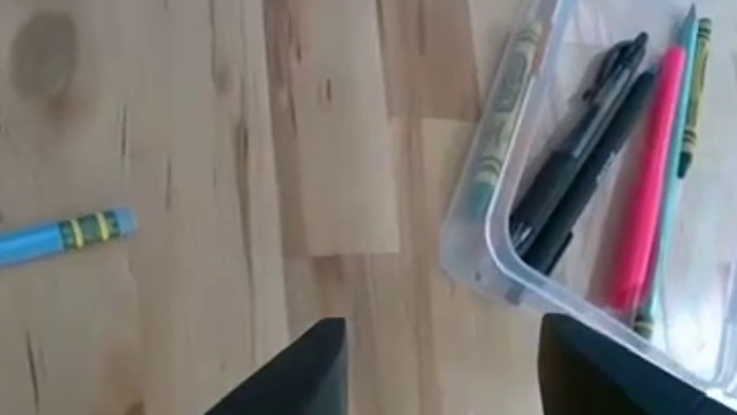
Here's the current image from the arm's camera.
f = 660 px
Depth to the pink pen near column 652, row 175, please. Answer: 28.9 cm.
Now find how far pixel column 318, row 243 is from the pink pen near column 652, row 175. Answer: 16.1 cm.
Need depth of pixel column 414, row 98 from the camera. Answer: 24.7 cm.
